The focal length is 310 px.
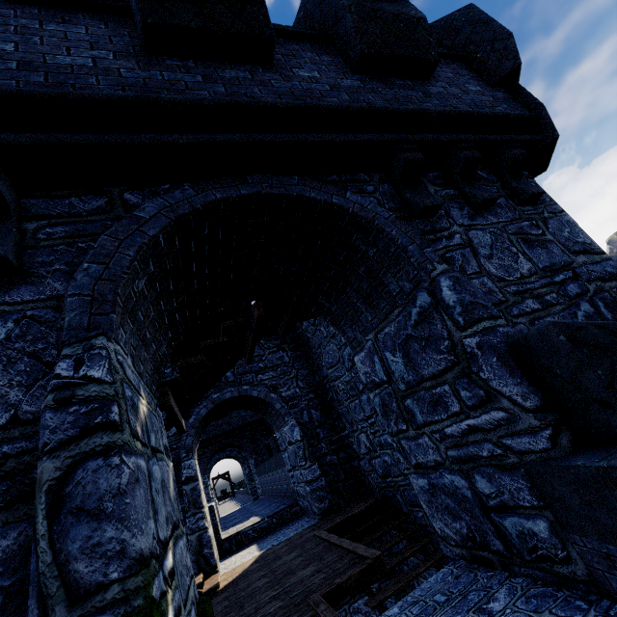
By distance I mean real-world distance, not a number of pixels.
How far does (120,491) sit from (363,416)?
7505 millimetres

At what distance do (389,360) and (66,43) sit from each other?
4.70 m

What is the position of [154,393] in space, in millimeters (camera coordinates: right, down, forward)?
(-1756, 974, 3523)

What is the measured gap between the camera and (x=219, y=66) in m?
3.34

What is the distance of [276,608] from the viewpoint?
4.50 meters

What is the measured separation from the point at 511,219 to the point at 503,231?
37 cm

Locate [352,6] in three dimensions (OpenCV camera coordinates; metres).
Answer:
(0.56, -3.83, 3.91)

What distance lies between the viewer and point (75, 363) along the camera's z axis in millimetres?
1874

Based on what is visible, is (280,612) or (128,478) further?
(280,612)

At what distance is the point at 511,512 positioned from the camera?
285cm

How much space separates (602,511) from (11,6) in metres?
6.46

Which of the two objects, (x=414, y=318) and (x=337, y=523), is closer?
(x=414, y=318)

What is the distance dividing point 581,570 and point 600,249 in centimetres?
399

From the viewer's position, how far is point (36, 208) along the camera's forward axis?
248 centimetres

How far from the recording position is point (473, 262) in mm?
3504

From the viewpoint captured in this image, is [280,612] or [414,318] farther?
[280,612]

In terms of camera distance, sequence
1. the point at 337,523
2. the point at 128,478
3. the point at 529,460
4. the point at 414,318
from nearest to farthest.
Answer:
the point at 128,478 → the point at 529,460 → the point at 414,318 → the point at 337,523

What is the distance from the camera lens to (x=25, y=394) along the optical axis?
1.85 m

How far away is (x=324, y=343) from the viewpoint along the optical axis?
9672 millimetres

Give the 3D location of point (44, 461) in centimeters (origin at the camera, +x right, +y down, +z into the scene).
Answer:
(-133, 77, 156)

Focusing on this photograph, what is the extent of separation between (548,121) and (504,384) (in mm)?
4682

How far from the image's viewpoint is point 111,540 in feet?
4.83

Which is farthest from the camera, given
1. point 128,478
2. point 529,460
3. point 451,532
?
point 451,532
